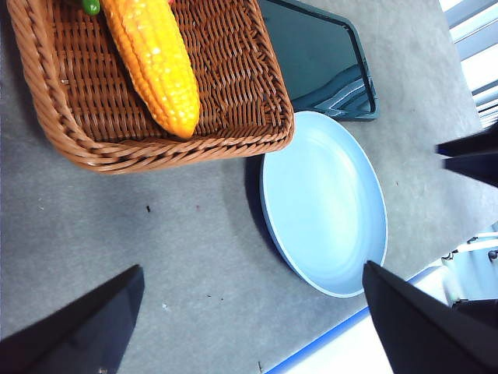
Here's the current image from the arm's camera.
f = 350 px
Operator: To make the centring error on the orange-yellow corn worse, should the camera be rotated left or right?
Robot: Right
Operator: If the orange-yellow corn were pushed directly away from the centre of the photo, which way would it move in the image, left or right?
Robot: Left
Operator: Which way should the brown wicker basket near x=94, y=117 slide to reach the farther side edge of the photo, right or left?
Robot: Right
